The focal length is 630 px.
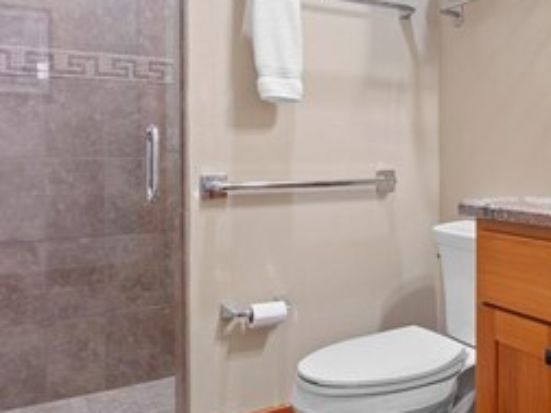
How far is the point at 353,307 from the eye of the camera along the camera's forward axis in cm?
219

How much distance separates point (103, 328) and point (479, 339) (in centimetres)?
186

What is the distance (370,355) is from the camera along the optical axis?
171cm

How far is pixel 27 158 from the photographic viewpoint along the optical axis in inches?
105

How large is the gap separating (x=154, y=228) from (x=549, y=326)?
6.40 ft

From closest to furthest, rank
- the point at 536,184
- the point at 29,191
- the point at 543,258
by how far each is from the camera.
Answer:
1. the point at 543,258
2. the point at 536,184
3. the point at 29,191

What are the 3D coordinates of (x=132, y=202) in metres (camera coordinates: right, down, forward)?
(-0.54, -0.03, 2.78)

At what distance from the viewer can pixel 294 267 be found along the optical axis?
2.10m

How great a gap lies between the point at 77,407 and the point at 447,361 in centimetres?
161

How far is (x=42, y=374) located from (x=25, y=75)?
3.68 feet

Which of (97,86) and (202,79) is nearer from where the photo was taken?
(202,79)

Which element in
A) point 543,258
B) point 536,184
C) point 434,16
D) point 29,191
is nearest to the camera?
point 543,258

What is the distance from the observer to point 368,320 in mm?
2219

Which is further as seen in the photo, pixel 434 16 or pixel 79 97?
pixel 79 97

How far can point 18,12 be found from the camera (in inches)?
102

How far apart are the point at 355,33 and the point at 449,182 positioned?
626 mm

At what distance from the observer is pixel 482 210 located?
4.02 feet

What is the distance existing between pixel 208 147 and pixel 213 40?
32 centimetres

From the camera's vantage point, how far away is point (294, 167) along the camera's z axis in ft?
6.80

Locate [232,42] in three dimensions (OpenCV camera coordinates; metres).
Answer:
(-0.12, -0.50, 1.97)

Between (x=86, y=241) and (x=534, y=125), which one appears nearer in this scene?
(x=534, y=125)

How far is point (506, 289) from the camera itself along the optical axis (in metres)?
1.18

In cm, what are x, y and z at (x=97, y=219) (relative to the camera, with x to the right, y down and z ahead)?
(-66, 4, 276)
